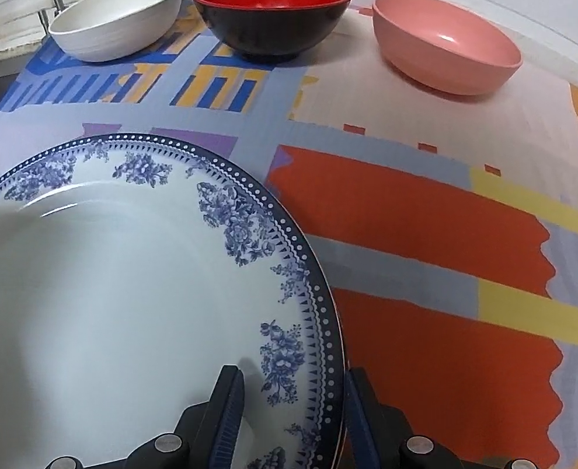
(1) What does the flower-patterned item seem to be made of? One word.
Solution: Ceramic
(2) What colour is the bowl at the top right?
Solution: Pink
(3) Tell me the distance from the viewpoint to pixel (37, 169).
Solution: The z-distance from the camera to pixel (37, 169) is 0.153 metres.
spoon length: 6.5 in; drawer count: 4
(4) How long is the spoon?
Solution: 6.5 in
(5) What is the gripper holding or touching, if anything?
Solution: Its fingers are on either side of the rim of a large plate.
